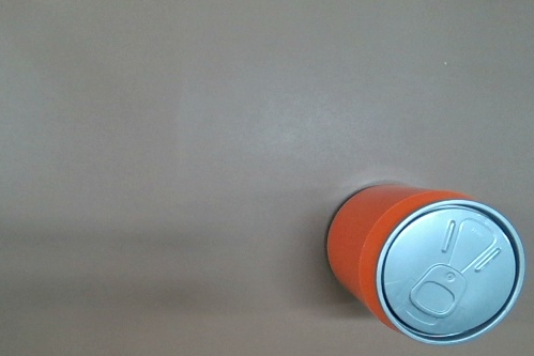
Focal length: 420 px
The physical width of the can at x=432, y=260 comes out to 0.162 metres.
